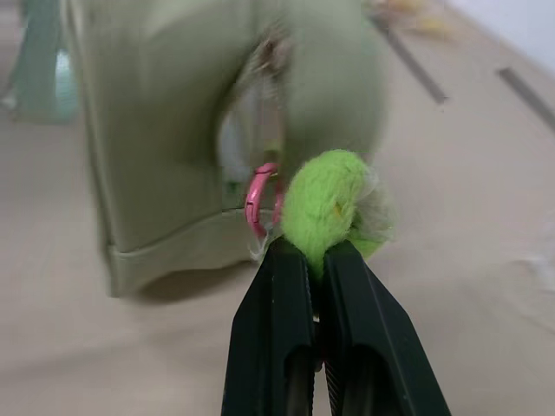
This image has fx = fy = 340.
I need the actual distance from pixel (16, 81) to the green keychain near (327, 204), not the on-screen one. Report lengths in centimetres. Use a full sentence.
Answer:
The estimated distance from the green keychain near (327, 204) to pixel (16, 81) is 29.3 cm.
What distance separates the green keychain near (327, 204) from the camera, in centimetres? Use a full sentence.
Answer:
The range from the camera to the green keychain near (327, 204) is 8.0 cm.
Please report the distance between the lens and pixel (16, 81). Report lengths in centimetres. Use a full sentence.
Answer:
The distance between the lens and pixel (16, 81) is 25.9 cm.
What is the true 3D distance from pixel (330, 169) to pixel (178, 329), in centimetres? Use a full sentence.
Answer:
From pixel (330, 169) to pixel (178, 329) it is 13.8 cm.
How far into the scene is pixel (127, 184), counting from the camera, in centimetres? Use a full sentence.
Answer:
Pixel (127, 184) lies at roughly 11.7 cm from the camera.
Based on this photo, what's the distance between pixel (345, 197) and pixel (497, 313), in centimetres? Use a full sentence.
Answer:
Measured point to point, pixel (345, 197) and pixel (497, 313) are 20.6 cm apart.
